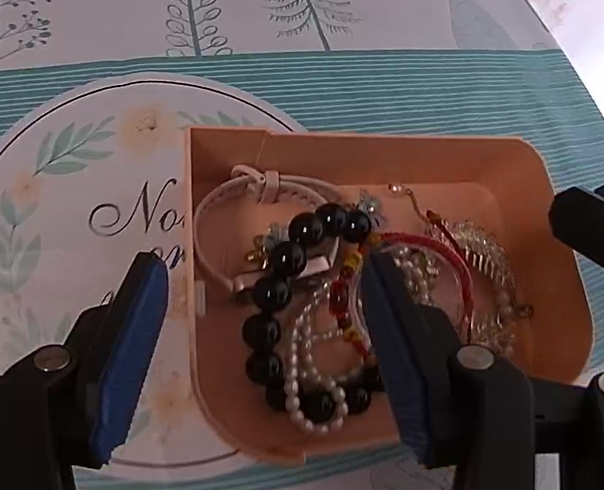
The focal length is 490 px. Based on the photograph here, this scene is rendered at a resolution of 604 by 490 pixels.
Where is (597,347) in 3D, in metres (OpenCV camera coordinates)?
(0.172, 0.070, 0.249)

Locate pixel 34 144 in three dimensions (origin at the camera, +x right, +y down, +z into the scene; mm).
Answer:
(-135, -45, 219)

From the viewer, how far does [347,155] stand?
8.65 inches

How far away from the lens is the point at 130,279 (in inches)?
4.12

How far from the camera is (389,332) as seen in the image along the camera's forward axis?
9.9cm

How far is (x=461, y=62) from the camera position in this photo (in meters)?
0.308

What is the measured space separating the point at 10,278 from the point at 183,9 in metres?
0.191

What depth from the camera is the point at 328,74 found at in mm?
277

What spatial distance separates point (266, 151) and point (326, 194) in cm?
3.9

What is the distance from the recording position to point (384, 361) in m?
0.102

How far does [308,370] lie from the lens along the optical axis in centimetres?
20.6

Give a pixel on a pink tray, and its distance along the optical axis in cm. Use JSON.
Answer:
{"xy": [520, 171], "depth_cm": 24.1}

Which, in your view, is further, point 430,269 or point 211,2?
point 211,2

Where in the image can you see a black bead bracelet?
(279, 267)

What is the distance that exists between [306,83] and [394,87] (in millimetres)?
56

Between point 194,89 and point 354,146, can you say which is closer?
point 354,146

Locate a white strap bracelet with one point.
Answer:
[231, 187]

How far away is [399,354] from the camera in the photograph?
93 millimetres

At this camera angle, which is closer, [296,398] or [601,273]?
[296,398]

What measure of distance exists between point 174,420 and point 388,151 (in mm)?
152
